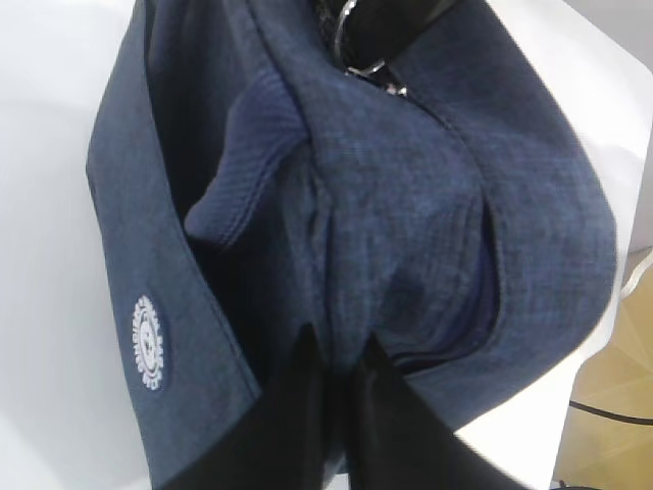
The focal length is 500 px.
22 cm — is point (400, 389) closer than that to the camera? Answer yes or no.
Yes.
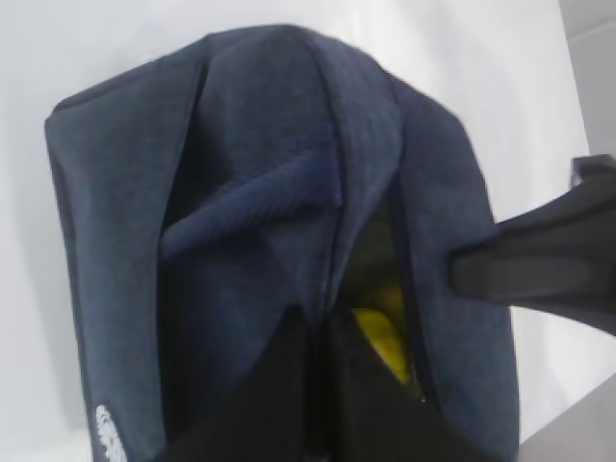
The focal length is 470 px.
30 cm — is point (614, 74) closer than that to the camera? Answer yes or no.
No.
